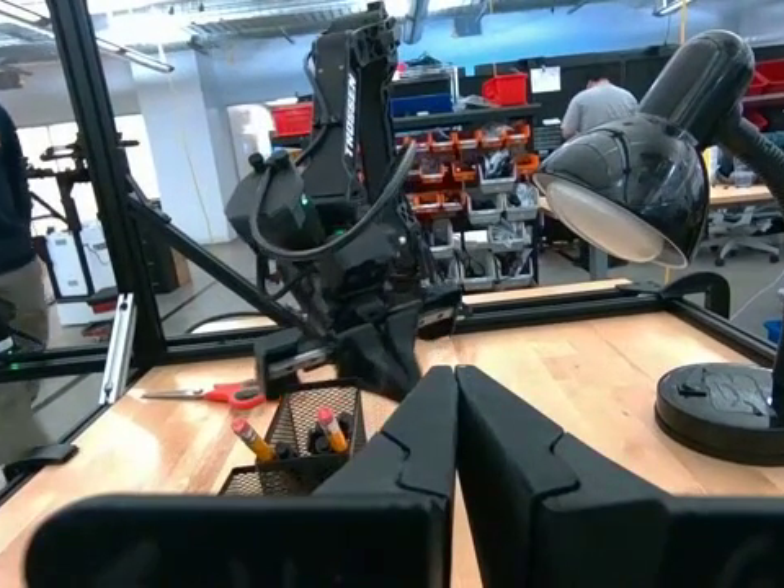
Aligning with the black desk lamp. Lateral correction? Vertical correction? Translate 13.9 cm to the right and 0.2 cm up.
